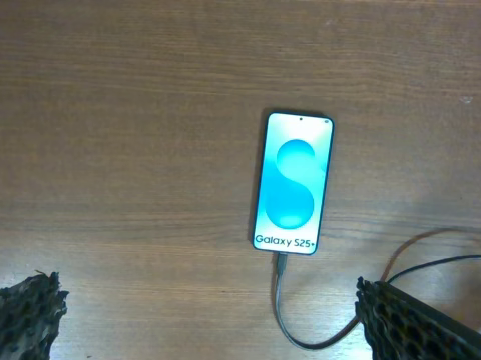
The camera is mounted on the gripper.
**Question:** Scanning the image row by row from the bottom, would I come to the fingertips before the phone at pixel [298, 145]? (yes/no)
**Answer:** Yes.

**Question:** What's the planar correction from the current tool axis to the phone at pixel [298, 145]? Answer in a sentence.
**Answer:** Move the gripper 91mm to the right and 53mm down.

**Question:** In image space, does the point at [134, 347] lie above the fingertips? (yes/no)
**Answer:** No.

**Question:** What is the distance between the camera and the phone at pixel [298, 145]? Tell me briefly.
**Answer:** 366mm from the camera.

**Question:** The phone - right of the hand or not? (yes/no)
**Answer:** Yes

